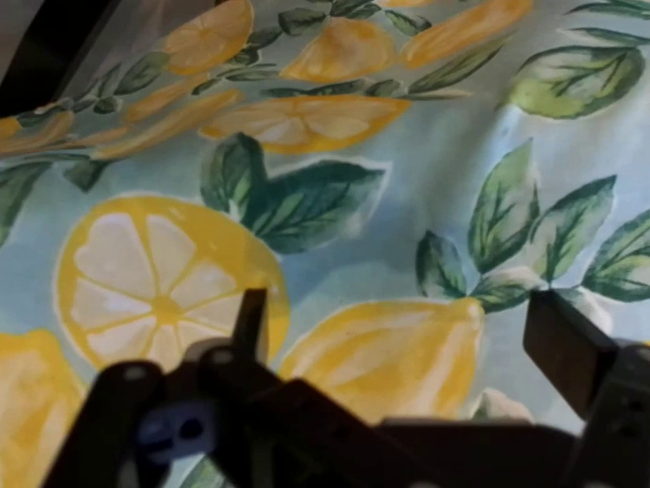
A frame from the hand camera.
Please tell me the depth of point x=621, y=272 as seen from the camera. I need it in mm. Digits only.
174
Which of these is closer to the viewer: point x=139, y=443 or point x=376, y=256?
point x=139, y=443
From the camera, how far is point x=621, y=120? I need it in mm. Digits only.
160
